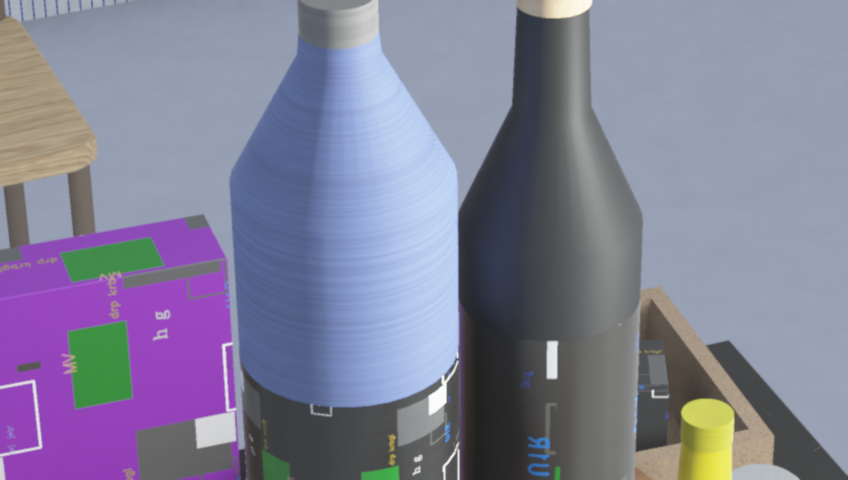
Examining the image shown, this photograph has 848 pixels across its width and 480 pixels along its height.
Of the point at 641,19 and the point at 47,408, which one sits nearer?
the point at 47,408

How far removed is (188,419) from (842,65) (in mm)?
2759

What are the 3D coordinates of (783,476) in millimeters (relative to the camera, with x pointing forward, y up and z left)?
(1615, -145, -221)

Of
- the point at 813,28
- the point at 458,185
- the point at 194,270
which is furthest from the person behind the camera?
the point at 813,28

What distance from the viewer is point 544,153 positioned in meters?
1.041

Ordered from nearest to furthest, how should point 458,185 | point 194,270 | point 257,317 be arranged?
point 257,317
point 194,270
point 458,185

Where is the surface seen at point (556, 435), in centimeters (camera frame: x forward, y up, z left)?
(108.9, -8.1, -5.5)

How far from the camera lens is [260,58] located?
14.422 feet

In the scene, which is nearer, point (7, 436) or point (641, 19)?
point (7, 436)

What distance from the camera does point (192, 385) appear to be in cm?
174.1

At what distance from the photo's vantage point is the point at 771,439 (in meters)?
1.755

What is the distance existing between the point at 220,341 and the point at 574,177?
720mm

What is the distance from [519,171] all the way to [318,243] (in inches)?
4.12

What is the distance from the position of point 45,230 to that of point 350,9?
3006mm

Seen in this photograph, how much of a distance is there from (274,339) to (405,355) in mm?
51

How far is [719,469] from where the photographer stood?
150.9cm

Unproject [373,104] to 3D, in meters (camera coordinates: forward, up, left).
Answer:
(0.979, 0.050, 0.019)

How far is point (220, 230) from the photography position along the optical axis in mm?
3914

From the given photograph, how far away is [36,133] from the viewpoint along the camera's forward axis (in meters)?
3.216

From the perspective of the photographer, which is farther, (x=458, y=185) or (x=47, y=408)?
(x=458, y=185)

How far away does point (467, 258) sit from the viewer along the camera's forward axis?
107.0cm

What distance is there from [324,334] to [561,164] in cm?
12.0

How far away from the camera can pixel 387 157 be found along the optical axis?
0.982m
